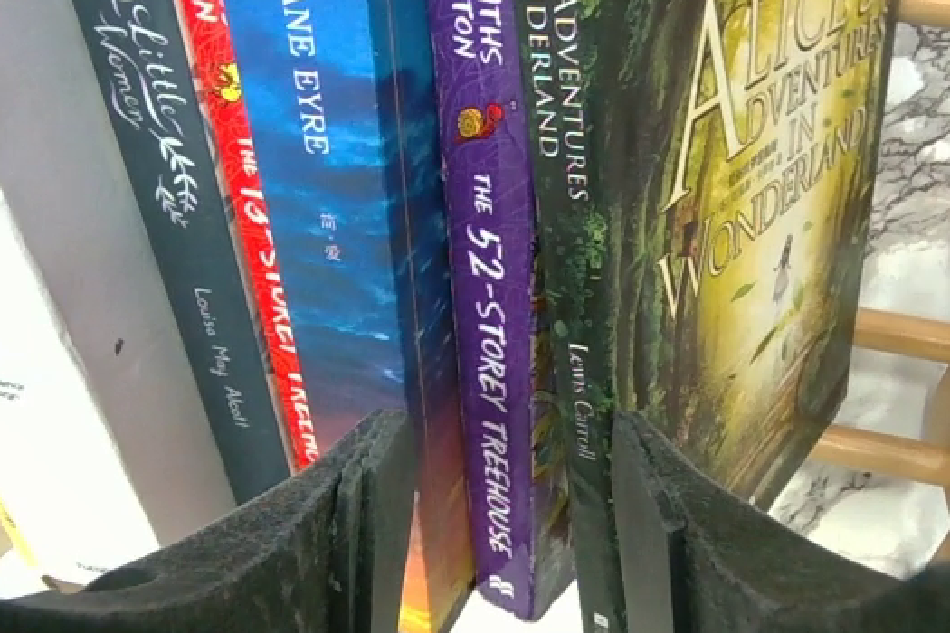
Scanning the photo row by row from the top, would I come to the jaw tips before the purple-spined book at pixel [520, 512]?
yes
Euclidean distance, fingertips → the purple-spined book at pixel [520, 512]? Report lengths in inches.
1.6
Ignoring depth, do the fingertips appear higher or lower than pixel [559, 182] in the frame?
lower
